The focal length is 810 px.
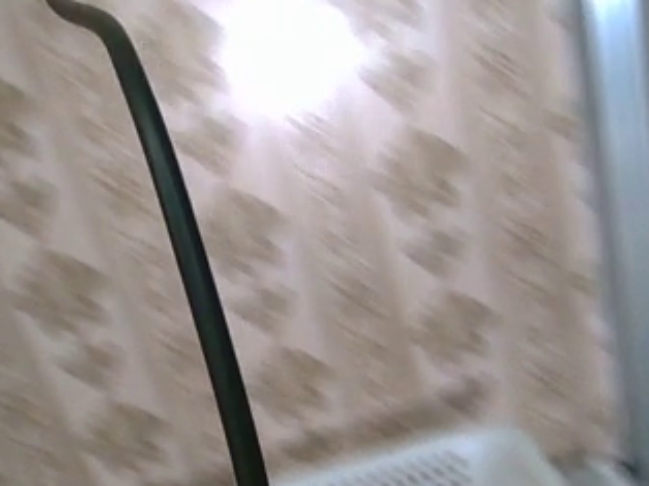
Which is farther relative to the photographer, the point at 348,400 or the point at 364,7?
the point at 348,400

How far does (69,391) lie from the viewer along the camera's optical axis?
61.4cm

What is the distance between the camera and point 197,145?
22.70 inches

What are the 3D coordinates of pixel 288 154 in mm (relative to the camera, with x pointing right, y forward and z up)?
(-27, 592, 63)

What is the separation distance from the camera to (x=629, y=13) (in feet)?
1.87

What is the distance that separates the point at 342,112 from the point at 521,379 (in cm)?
28.0

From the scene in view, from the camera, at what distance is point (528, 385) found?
2.281 feet

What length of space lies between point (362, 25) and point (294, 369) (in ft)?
0.87

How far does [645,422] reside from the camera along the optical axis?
68.8 cm

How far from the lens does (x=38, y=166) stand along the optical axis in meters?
0.56

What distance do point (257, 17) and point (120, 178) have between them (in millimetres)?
145

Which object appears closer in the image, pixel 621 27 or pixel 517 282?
pixel 621 27

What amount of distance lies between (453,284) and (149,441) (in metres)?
0.28

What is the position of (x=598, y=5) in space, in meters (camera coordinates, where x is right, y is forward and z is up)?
(0.181, 0.569, 0.156)

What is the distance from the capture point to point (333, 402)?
26.12 inches

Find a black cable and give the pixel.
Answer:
(197, 280)

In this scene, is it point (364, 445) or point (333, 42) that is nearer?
point (333, 42)

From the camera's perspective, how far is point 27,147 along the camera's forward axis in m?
0.55
